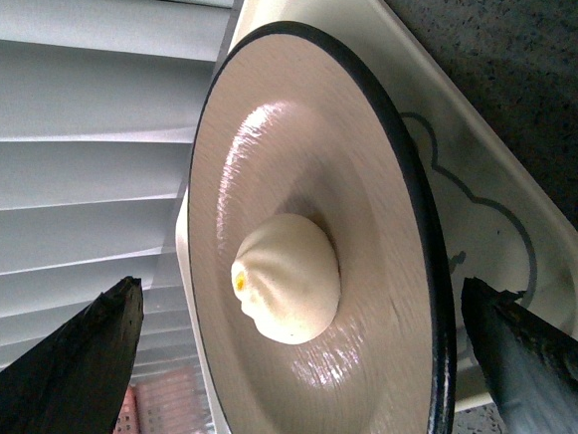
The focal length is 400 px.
| the plate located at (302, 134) in-plane end effector correction (cm; use signs: + is left and up) | [-1.1, +0.6] |
| TCP approach offset of the plate (cm) | 9.2 |
